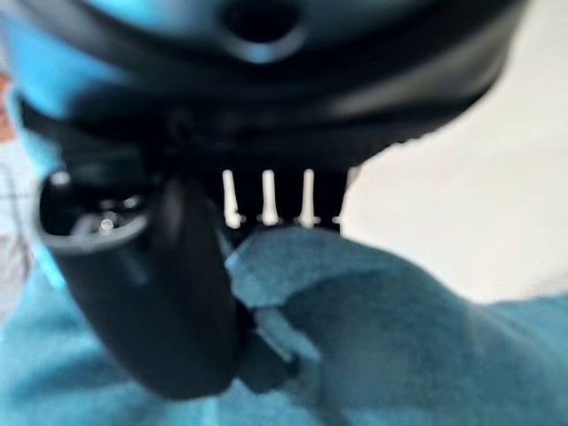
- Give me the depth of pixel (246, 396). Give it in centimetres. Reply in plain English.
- Along the camera's viewing axis, pixel (246, 396) is 7.7 centimetres out.
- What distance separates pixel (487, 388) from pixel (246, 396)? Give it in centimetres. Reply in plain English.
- The Euclidean distance from pixel (487, 388) to pixel (246, 396) measures 7.5 centimetres.
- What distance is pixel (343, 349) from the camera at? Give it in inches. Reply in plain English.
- The camera is separated from pixel (343, 349) by 3.2 inches.
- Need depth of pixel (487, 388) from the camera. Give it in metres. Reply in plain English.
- The distance from the camera to pixel (487, 388) is 0.084 metres.
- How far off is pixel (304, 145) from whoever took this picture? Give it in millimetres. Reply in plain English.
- The distance from the camera to pixel (304, 145) is 67 millimetres.
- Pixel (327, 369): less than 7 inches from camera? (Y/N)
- Y
